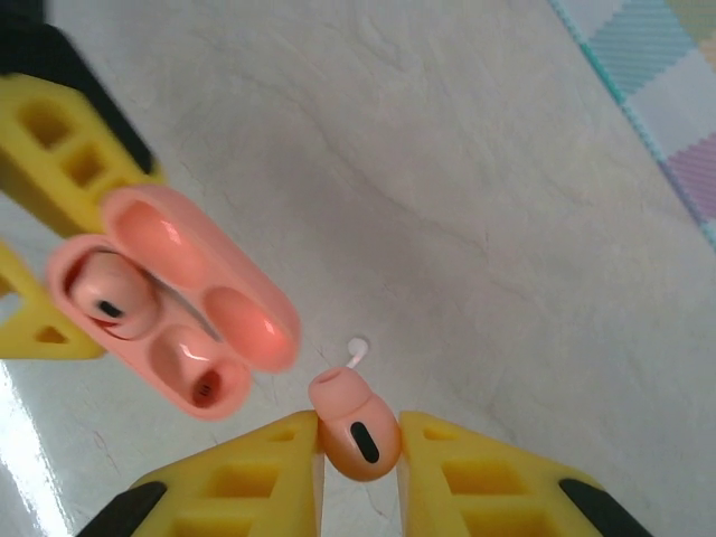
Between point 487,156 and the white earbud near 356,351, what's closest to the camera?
The white earbud near 356,351
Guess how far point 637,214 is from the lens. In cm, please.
47.7 cm
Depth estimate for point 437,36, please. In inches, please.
18.4 in
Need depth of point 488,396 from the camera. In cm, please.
37.5 cm
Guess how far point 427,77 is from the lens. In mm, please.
449 mm
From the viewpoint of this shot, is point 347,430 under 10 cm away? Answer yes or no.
Yes
